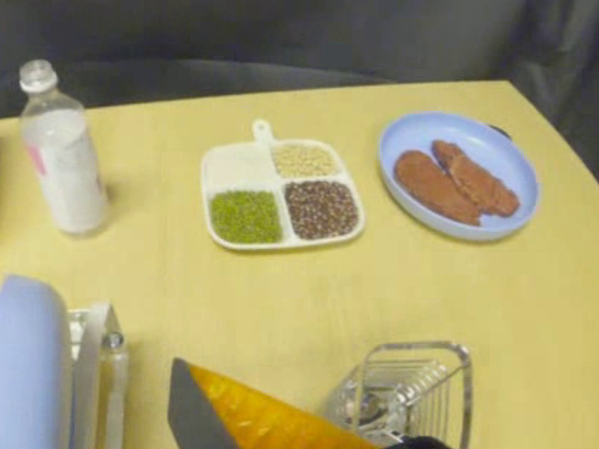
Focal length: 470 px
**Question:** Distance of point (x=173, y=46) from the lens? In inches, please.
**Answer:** Estimated at 27.5 in.

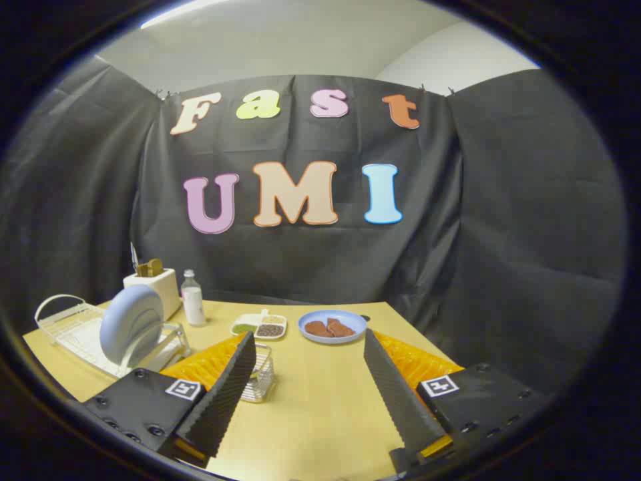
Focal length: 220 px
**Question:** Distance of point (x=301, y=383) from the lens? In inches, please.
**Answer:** Estimated at 13.3 in.

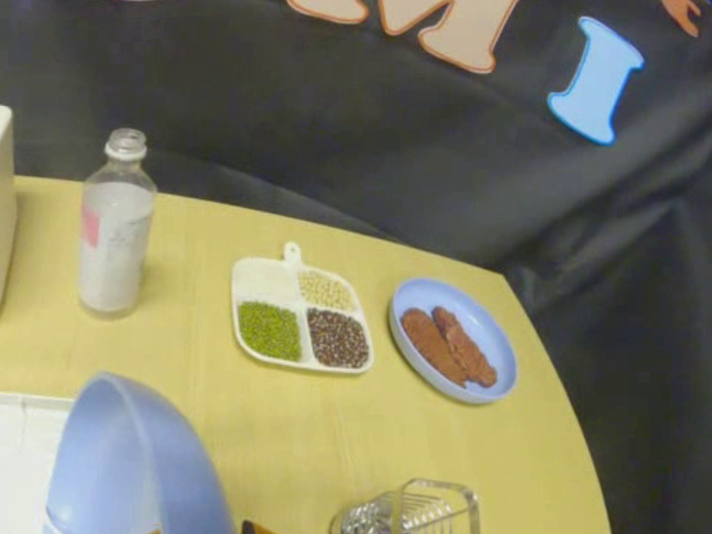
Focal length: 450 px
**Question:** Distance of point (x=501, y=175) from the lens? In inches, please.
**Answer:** Estimated at 31.2 in.

